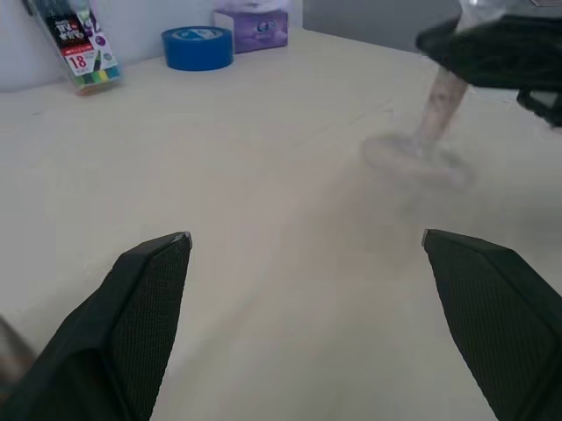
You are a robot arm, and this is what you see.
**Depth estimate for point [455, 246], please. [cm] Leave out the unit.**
8.7

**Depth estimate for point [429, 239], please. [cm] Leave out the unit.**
10.3

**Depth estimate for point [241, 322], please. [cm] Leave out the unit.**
20.8

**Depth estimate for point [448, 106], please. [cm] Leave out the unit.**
19.3

